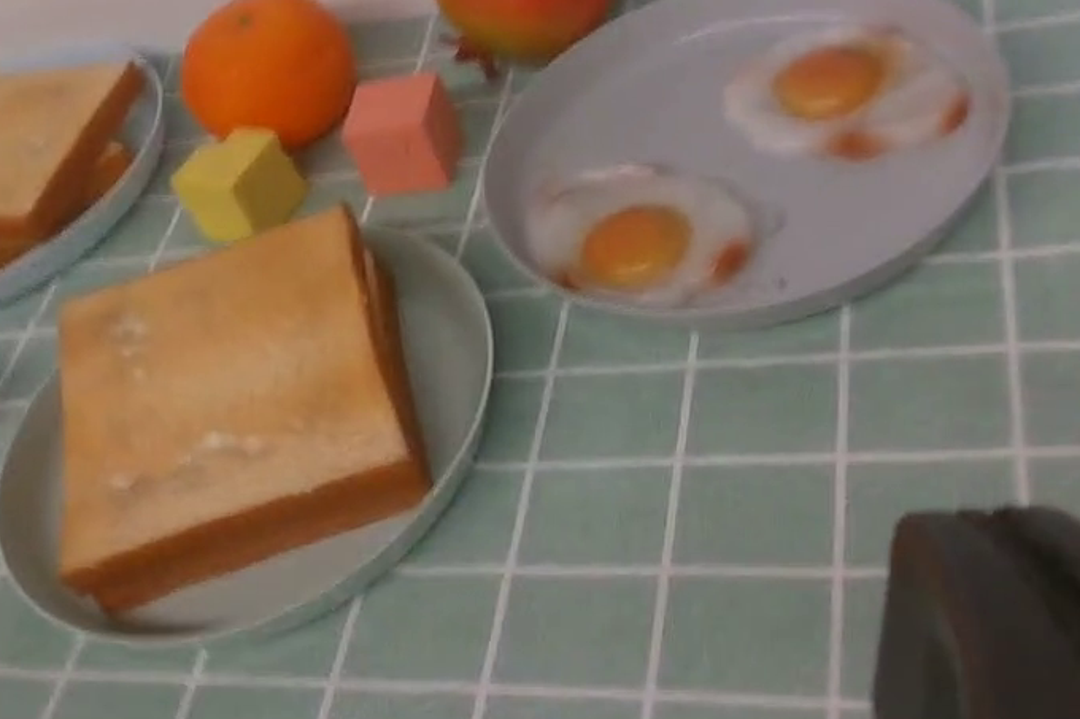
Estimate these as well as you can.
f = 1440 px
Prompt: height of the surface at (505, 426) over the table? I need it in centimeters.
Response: 0.0 centimetres

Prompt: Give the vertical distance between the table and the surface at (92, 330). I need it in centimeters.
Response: 5.1 centimetres

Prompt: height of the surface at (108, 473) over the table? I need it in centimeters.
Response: 4.2 centimetres

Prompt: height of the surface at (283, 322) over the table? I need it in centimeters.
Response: 4.6 centimetres

